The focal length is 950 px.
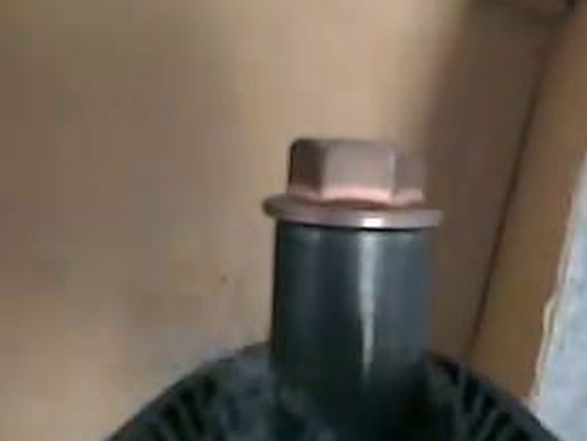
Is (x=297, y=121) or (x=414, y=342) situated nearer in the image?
(x=414, y=342)

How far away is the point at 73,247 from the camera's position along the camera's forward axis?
20.6cm

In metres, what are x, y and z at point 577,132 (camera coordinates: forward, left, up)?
(0.171, -0.052, 0.016)

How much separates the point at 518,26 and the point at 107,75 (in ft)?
0.305

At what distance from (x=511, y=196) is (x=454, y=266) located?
20mm

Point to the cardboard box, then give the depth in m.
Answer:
(56, 109), 0.212 m

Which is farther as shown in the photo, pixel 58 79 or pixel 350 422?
pixel 58 79

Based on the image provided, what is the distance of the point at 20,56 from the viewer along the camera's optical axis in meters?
0.215

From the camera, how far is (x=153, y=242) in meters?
0.206

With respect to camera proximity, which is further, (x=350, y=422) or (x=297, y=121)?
(x=297, y=121)

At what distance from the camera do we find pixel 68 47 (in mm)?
215

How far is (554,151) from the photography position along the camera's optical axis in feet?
0.601

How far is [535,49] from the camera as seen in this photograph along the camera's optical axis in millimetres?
215

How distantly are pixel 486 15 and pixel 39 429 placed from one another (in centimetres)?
13.1

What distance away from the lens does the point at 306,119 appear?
212 millimetres

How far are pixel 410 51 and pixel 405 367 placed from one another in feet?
0.380

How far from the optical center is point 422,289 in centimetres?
11.6

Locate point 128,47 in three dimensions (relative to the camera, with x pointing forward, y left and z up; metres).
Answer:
(0.215, 0.036, 0.038)
